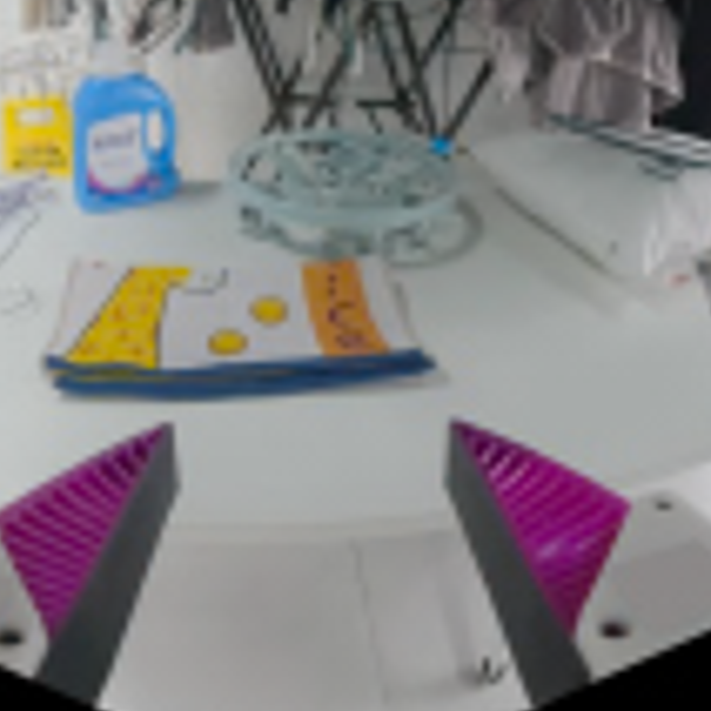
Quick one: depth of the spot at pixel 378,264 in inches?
25.4in
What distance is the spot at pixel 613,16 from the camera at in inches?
45.6in
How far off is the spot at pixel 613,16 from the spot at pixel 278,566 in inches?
58.8in
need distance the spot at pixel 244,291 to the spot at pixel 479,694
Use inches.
36.7in
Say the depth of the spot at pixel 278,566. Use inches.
47.9in
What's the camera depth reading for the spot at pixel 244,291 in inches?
23.8in
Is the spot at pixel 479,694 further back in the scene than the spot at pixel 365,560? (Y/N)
N
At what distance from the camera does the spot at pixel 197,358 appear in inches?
20.5in
